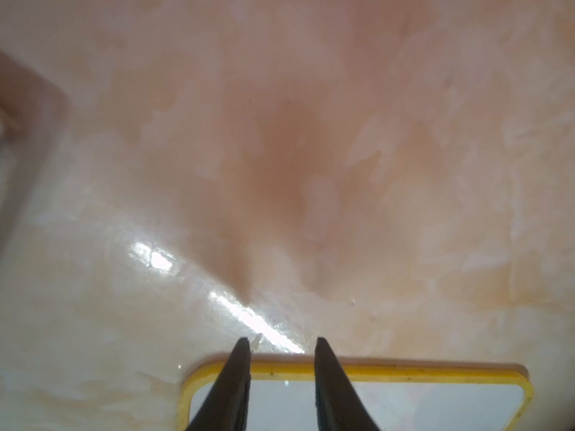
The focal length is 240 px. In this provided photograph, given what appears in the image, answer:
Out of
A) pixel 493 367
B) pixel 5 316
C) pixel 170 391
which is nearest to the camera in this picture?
pixel 5 316

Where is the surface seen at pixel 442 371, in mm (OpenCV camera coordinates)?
(88, 83, 139)

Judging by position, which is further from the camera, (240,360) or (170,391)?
(170,391)

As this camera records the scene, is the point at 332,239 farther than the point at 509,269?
No

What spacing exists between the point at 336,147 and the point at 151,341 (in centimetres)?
10.9

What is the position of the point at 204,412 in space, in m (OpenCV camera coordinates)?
(-0.021, 0.047, 0.062)

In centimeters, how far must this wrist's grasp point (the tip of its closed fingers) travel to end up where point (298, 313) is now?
1.8

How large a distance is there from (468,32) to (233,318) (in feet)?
0.44

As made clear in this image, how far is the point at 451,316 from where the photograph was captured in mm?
126

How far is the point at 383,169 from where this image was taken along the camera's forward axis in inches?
3.67

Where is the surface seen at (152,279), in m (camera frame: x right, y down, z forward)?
(-0.054, 0.024, 0.095)

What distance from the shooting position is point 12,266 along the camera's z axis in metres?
0.09

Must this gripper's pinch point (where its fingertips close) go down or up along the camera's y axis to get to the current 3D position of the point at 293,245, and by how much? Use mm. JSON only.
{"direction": "up", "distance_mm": 38}

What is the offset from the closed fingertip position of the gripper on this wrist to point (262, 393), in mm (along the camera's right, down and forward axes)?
(-12, 38, 31)

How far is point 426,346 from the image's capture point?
132mm

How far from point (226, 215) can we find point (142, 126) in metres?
0.04

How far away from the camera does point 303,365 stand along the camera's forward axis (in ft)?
0.41

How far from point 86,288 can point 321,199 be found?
0.10 meters

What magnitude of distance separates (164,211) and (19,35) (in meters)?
0.06

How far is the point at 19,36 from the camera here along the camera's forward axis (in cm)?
6.4

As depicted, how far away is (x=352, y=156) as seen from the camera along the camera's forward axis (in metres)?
0.09

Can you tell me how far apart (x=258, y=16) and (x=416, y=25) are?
0.05 metres

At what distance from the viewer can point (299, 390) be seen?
130 mm

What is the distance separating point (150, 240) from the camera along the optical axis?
0.09m

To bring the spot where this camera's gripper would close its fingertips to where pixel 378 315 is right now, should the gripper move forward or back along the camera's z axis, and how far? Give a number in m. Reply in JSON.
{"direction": "forward", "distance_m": 0.023}

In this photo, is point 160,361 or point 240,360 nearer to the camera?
point 240,360

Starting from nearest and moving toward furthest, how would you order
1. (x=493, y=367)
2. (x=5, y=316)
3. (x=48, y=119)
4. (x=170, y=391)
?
(x=48, y=119)
(x=5, y=316)
(x=170, y=391)
(x=493, y=367)
